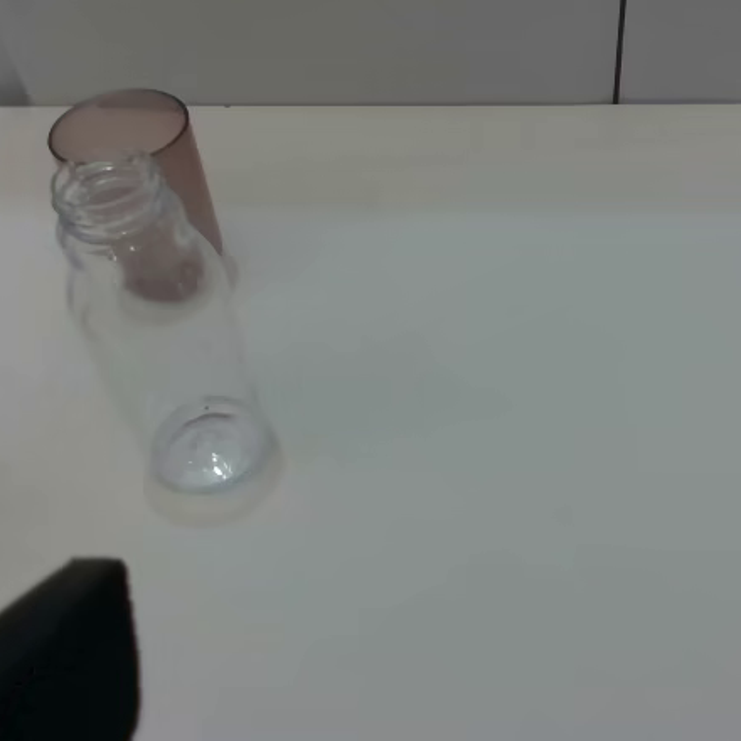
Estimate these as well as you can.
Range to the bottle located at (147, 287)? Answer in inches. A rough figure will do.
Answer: 15 inches
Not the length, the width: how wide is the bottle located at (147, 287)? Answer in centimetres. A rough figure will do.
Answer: 6 centimetres
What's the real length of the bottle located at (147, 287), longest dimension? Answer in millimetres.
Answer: 152 millimetres
